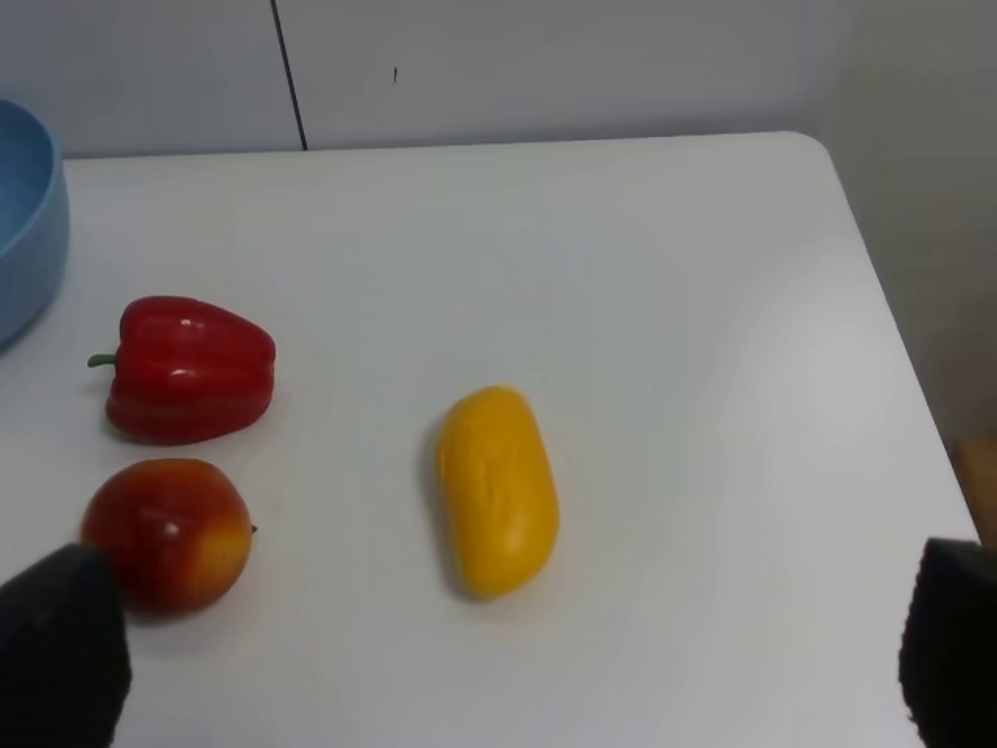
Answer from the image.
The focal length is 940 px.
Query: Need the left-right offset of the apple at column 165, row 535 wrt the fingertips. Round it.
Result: Probably 0.16 meters left.
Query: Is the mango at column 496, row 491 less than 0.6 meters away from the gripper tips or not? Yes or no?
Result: Yes
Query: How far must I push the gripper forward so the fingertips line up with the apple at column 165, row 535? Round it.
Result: Approximately 0.28 meters.
